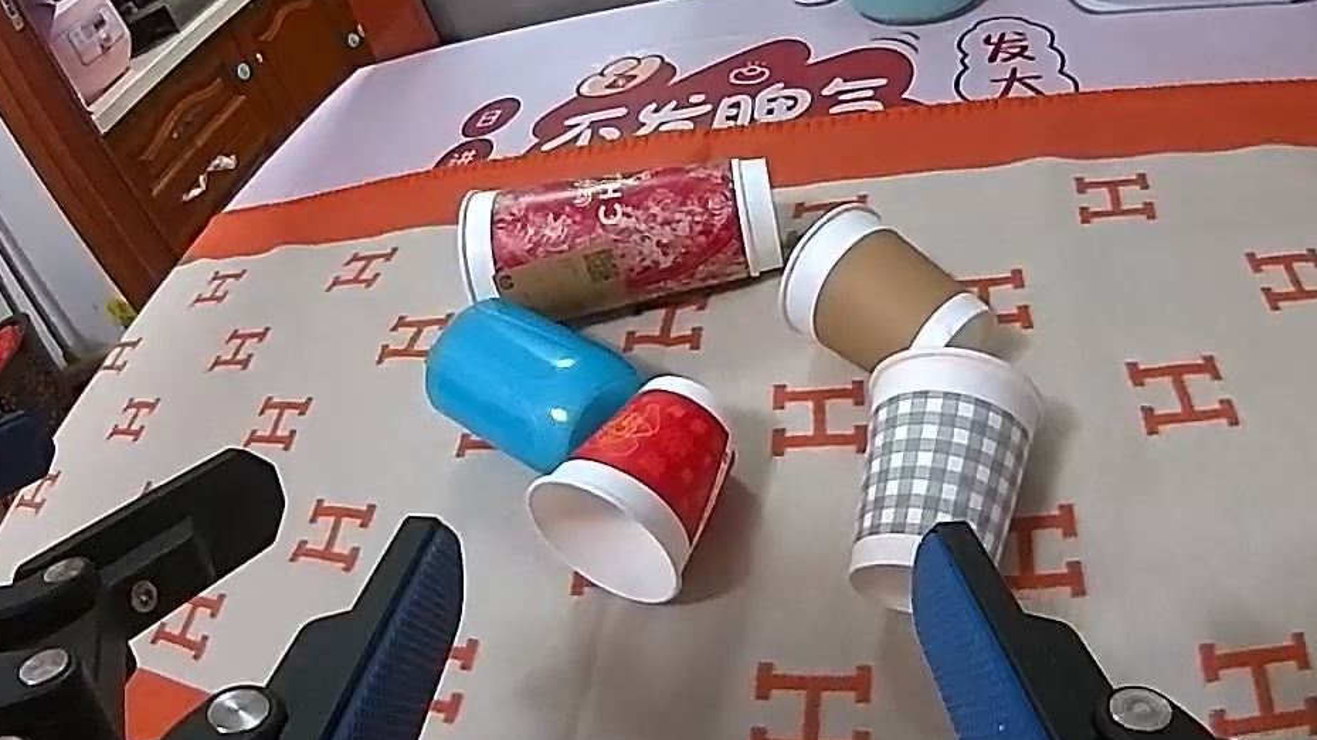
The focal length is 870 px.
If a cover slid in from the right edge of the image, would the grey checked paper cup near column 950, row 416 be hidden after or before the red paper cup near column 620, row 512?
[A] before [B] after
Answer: A
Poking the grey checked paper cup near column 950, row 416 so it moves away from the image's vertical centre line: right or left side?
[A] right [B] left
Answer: B
